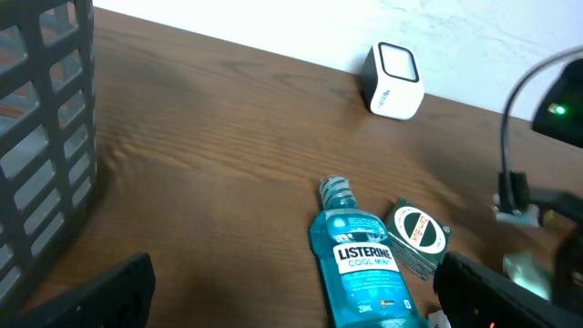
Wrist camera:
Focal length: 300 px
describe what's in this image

A wrist-camera view of a wooden table with a teal Listerine Cool Mint bottle lying near dark gripper fingers, a small dark green box with a round white label, a white cube-like device at the back, and a grey perforated basket on the left.

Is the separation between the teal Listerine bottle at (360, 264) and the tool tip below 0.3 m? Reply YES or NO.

YES

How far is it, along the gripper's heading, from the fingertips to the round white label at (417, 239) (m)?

0.158 m

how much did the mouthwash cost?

Can't tell from the photo, no price is visible.

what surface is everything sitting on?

a brown wood-grain tabletop

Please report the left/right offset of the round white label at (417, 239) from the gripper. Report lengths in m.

right 0.123 m

